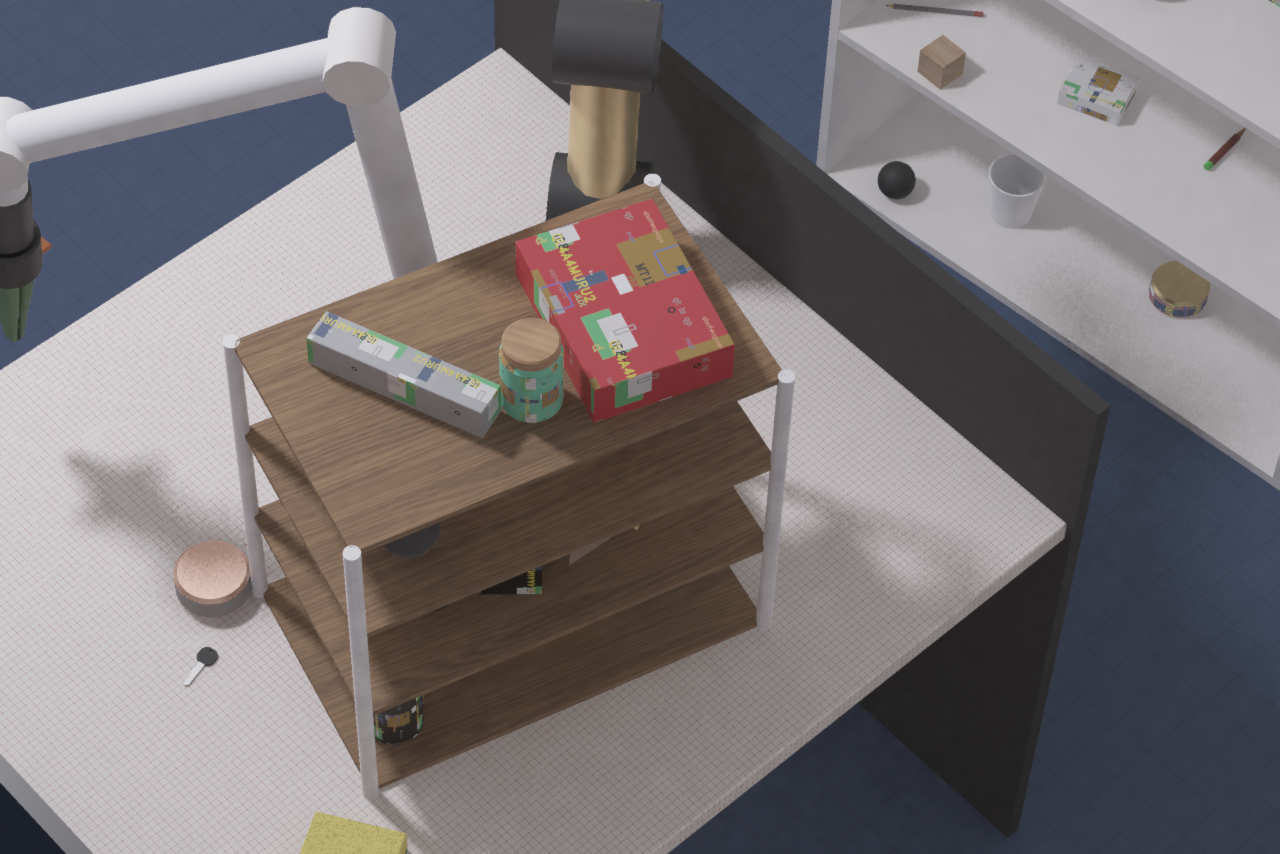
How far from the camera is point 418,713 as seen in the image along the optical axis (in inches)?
146.40

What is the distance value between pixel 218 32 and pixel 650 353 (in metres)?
2.064

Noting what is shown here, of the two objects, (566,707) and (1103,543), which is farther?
(1103,543)

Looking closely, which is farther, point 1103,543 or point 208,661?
point 1103,543

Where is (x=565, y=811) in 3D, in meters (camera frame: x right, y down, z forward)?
(-0.080, 0.412, 3.709)

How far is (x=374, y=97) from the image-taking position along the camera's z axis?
11.413 feet

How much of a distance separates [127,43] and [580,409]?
2.058 metres

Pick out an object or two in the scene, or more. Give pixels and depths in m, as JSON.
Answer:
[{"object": "jar", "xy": [531, 370], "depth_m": 3.382}]

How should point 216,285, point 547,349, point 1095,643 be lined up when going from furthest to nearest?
point 1095,643 → point 216,285 → point 547,349

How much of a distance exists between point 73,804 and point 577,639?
57.6 cm

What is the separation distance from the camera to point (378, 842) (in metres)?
3.644

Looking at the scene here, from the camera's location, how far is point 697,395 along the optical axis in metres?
3.478

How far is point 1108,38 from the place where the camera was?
14.773 ft

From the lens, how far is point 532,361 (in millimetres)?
3374

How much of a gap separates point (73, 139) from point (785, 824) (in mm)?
1468

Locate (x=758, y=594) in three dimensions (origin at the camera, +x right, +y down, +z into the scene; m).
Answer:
(0.130, 0.184, 3.810)

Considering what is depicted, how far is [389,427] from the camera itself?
3.446 m

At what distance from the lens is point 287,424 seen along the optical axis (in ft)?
11.303
